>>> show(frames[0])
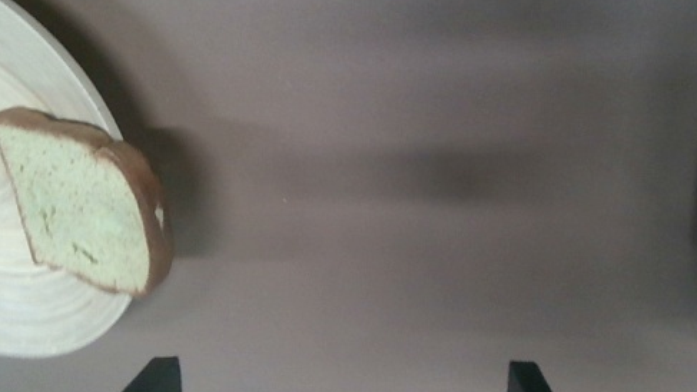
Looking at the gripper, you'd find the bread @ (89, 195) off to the left in this shot.
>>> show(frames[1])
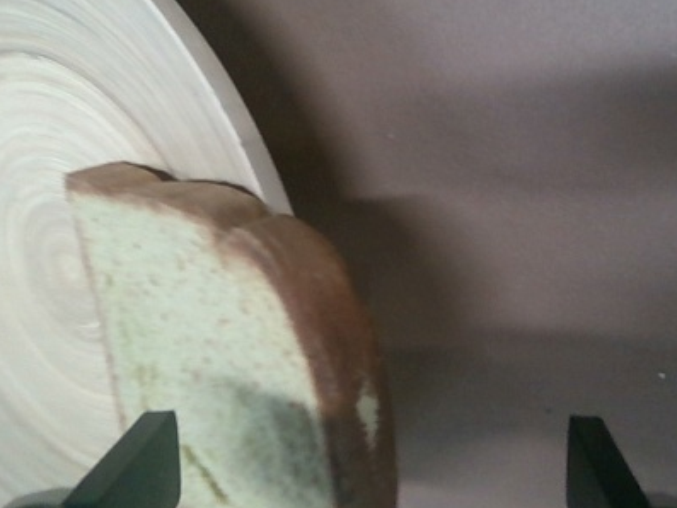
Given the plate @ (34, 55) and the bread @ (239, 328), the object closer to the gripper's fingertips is the bread.
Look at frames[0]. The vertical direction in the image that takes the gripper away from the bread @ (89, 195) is down.
